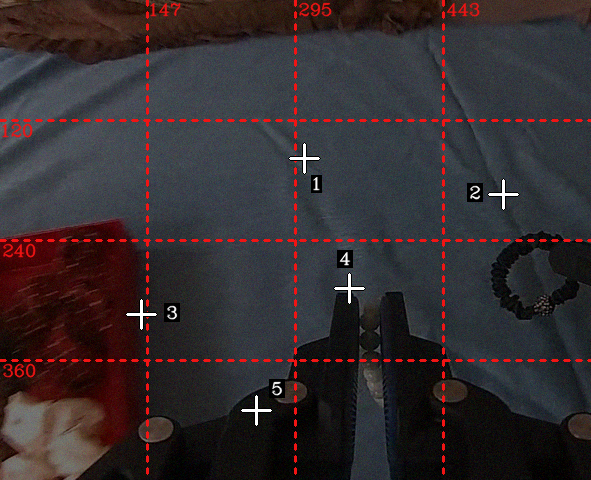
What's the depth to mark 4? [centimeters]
27.5 centimetres

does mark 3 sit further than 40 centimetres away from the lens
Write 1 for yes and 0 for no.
0

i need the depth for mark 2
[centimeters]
31.1 centimetres

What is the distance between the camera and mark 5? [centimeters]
7.4 centimetres

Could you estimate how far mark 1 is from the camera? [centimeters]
34.1 centimetres

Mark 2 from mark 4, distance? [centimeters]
14.9 centimetres

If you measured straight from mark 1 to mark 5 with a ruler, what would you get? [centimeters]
28.4 centimetres

